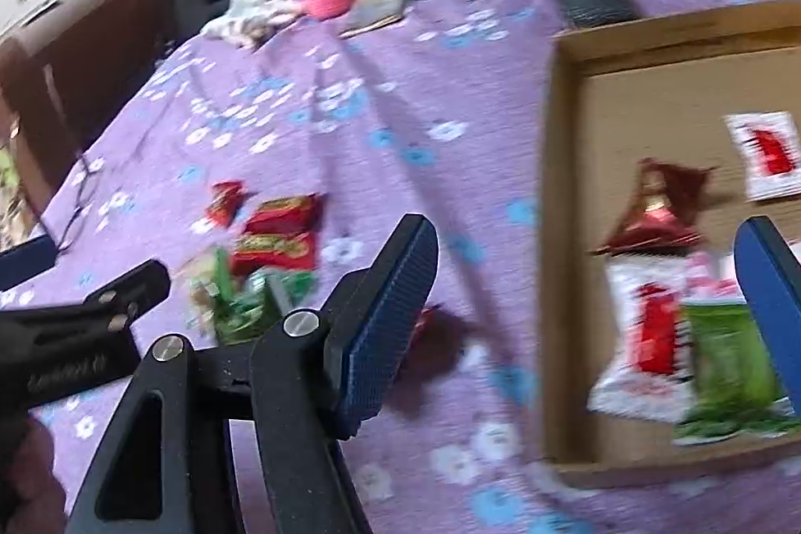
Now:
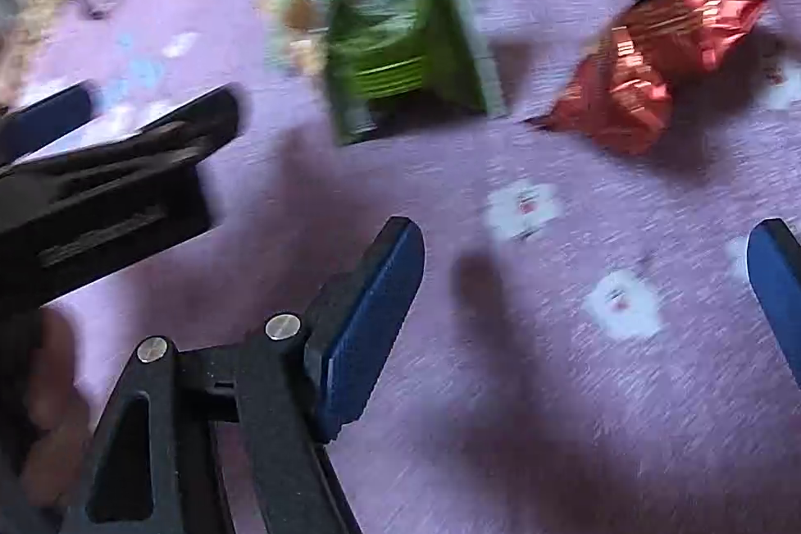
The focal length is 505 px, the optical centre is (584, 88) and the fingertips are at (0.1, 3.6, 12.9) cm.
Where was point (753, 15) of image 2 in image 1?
[424, 320]
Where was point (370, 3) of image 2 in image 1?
[243, 296]
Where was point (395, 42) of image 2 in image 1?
[252, 324]
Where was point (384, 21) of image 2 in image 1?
[250, 309]
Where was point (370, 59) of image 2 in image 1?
[239, 334]
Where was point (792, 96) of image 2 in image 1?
[473, 362]
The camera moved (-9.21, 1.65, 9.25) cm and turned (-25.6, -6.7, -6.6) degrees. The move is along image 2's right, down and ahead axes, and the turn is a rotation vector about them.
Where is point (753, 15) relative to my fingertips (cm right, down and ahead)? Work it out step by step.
Match in image 1: (424, 320)
Lens distortion: too large to triangulate
Depth ≈ 12.4 cm
Right of the camera ≈ 4.4 cm
Down from the camera ≈ -1.9 cm
Offset = (right, down, depth) - fingertips = (4.4, -1.9, 12.4) - (0.1, 3.6, 12.9) = (4.3, -5.5, -0.5) cm
Would closing now pinch that exact spot? no
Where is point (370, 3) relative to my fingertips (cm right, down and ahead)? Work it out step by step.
Match in image 1: (243, 296)
Lens distortion: too large to triangulate
Depth ≈ 14.4 cm
Right of the camera ≈ -6.6 cm
Down from the camera ≈ -2.6 cm
Offset = (right, down, depth) - fingertips = (-6.6, -2.6, 14.4) - (0.1, 3.6, 12.9) = (-6.7, -6.2, 1.5) cm
Would closing now pinch that exact spot? no
